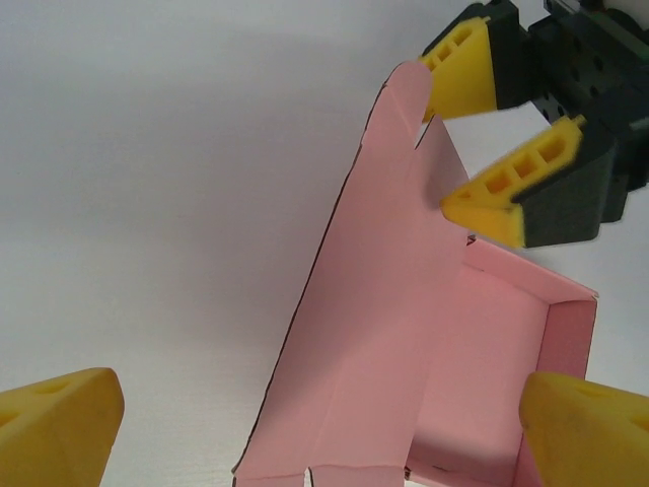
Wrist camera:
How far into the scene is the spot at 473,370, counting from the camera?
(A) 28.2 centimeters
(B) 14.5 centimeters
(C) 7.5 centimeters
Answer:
A
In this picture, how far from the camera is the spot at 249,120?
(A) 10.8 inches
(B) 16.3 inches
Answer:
A
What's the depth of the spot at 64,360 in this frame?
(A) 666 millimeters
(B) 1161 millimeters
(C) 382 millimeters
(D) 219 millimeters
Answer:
D
